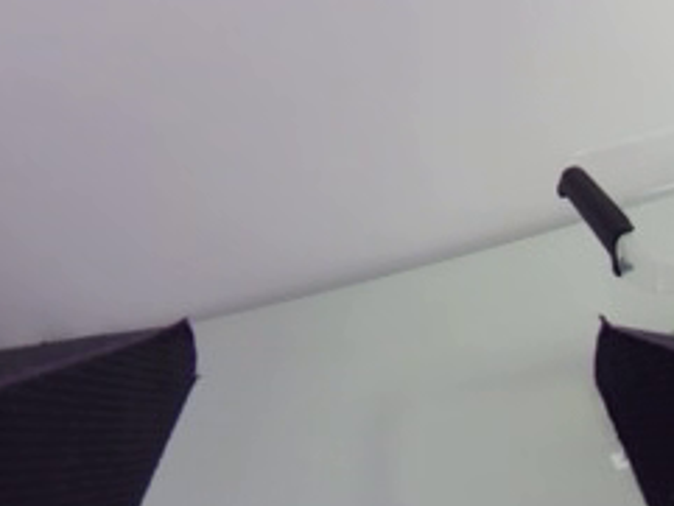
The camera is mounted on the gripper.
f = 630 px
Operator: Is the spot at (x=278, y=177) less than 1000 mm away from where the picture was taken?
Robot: yes
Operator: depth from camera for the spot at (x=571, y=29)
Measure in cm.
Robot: The spot at (x=571, y=29) sits about 63.6 cm away.
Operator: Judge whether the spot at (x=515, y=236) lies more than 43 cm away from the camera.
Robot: yes
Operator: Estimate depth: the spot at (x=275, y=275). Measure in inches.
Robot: 29.5 in from the camera.
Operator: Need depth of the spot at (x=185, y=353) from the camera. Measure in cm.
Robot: Estimated at 10.3 cm.
